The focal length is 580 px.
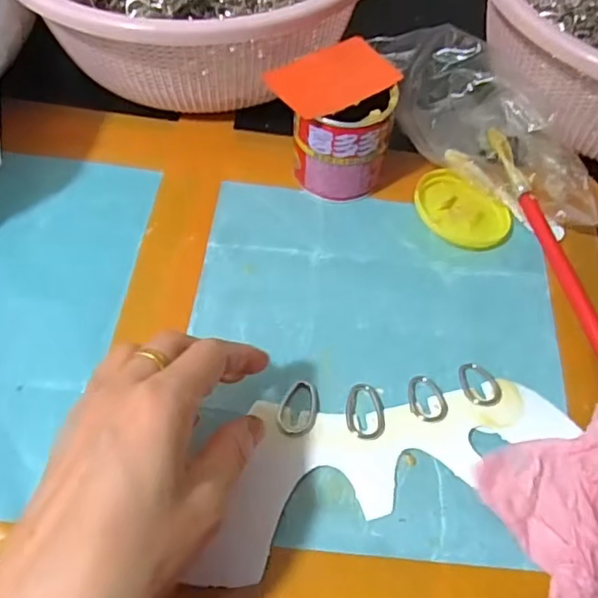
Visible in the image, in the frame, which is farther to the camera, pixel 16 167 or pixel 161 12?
pixel 161 12

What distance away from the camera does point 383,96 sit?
369 mm

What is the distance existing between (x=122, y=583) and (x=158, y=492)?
30mm

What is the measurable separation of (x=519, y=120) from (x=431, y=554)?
288 mm

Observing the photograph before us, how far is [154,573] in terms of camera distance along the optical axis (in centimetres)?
19.4

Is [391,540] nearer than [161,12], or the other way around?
[391,540]

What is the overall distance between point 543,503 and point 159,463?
0.654 ft

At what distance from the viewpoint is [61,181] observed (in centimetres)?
41.1

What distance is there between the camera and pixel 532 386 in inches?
13.21

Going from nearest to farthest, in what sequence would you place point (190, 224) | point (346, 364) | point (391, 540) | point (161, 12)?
point (391, 540), point (346, 364), point (190, 224), point (161, 12)

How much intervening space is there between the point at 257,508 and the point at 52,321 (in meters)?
0.165

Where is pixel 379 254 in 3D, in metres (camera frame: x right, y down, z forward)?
(0.053, -0.029, 0.383)

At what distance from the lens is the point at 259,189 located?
1.352 feet

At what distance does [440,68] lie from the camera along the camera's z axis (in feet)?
1.351

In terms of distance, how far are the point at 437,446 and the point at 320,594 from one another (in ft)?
0.319

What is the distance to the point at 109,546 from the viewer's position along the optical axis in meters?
0.190

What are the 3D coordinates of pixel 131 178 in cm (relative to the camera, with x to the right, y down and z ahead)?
(-12.0, -8.6, 41.7)

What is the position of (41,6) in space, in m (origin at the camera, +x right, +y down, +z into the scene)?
(-0.160, -0.182, 0.362)

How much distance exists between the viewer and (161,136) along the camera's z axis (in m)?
0.442

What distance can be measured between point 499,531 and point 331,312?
0.151 meters

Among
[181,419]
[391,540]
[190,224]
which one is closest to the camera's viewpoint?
[181,419]

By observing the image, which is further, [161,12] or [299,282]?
[161,12]

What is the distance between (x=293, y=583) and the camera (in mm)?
276
